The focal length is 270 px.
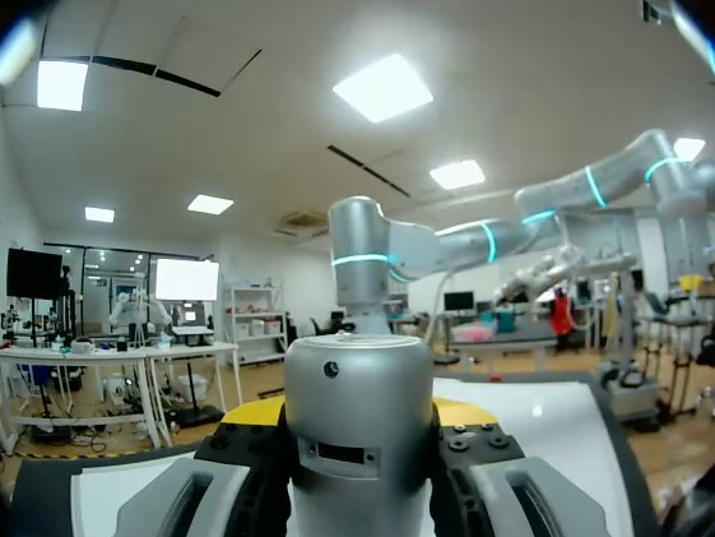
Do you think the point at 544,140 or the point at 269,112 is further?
the point at 544,140

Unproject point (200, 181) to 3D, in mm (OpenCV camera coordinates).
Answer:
(-1994, -1128, 2907)

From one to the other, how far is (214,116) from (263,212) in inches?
94.29

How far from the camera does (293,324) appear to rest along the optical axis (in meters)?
5.644

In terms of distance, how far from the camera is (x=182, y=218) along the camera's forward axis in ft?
12.726

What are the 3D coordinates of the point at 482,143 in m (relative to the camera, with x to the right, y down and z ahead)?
(1.347, -1.387, 2.505)

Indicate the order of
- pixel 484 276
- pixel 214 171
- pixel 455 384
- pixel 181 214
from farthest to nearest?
1. pixel 484 276
2. pixel 181 214
3. pixel 214 171
4. pixel 455 384

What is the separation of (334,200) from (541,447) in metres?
4.006

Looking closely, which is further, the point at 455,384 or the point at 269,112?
the point at 269,112

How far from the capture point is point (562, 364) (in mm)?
2755

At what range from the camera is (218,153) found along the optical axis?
2.425 metres

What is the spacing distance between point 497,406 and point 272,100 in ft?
7.820

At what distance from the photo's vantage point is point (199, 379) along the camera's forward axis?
2478mm

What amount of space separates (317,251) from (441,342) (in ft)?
11.867

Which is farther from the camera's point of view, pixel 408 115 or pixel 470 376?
pixel 408 115

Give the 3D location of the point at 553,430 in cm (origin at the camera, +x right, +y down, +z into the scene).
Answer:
(33.9, 27.5, 31.1)

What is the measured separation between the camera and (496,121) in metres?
2.104

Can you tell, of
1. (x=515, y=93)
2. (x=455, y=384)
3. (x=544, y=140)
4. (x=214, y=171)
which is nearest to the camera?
(x=455, y=384)

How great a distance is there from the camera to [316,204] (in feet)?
13.437

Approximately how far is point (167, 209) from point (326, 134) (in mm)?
2915

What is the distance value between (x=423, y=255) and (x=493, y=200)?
13.088 feet

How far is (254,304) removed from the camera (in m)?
5.190

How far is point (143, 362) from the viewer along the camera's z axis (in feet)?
4.350
